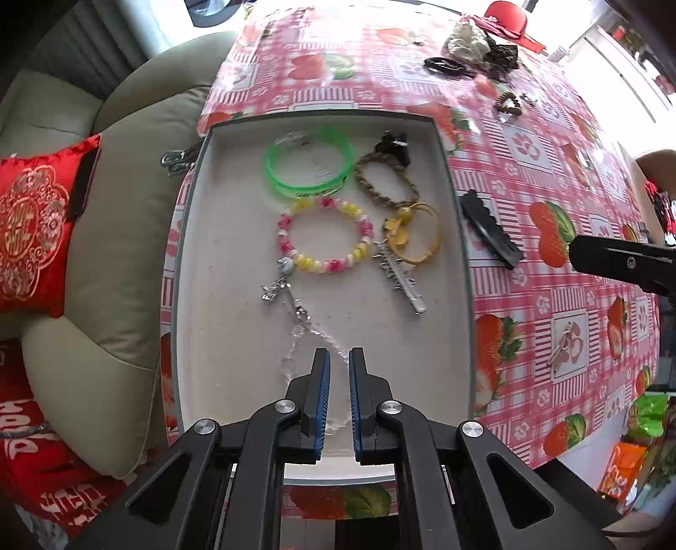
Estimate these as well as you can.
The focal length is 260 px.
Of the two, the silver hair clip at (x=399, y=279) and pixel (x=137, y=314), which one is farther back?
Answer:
Pixel (x=137, y=314) lies farther out.
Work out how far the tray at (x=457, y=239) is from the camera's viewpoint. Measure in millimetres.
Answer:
It's 180mm away.
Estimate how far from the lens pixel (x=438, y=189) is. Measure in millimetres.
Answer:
202mm or so.
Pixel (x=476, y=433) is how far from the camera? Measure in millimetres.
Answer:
Roughly 63mm.
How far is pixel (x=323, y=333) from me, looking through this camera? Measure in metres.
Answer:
It's about 0.19m away.
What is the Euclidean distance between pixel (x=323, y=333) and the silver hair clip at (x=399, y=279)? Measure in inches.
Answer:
approx 3in
